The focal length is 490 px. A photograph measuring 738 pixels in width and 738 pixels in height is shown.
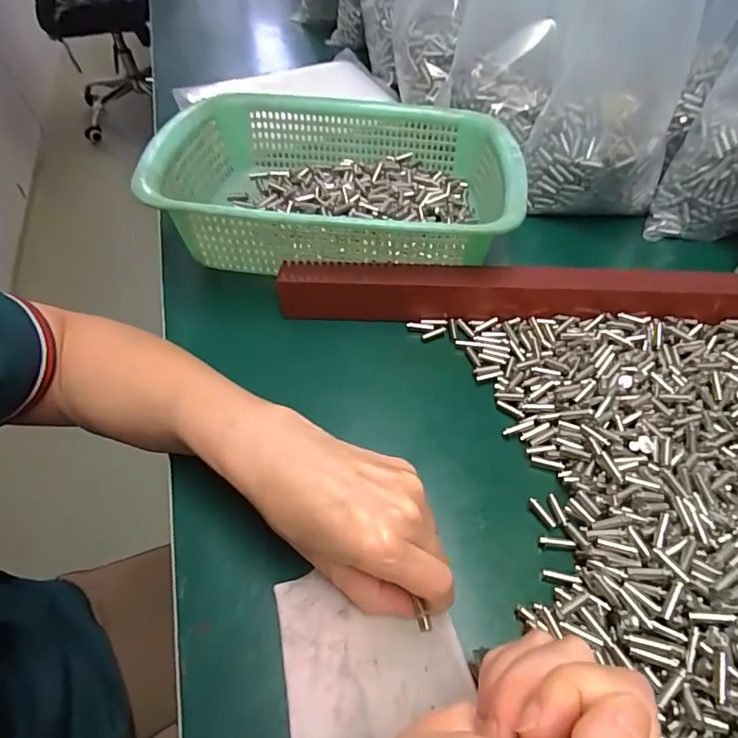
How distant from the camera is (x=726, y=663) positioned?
20.3 cm

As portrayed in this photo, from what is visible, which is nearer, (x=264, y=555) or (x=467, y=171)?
(x=264, y=555)

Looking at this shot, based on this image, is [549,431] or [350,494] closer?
[350,494]

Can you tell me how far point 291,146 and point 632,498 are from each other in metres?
0.461

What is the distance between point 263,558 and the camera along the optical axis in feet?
0.897

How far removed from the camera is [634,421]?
0.303 m

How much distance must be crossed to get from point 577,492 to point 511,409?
7.3cm

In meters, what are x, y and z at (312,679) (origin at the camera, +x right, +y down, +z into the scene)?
(-0.027, 0.150, 0.231)

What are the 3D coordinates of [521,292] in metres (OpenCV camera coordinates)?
(0.119, -0.058, 0.372)

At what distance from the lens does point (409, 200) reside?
445mm

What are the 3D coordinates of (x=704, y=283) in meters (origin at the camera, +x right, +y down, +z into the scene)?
(0.261, -0.066, 0.364)

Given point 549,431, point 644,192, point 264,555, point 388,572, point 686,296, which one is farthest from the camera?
point 644,192

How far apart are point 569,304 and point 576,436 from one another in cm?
12.0

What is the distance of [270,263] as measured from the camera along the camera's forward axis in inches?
15.74

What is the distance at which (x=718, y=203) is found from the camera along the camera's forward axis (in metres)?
0.429

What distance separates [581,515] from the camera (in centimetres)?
27.6

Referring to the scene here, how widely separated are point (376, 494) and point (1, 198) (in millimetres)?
2161

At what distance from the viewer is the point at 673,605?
22.2cm

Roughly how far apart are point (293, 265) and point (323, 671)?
0.279m

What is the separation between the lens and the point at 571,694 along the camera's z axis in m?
0.135

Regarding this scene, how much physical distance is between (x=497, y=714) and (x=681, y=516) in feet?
0.560

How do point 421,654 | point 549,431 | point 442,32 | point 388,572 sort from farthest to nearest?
point 442,32
point 549,431
point 421,654
point 388,572
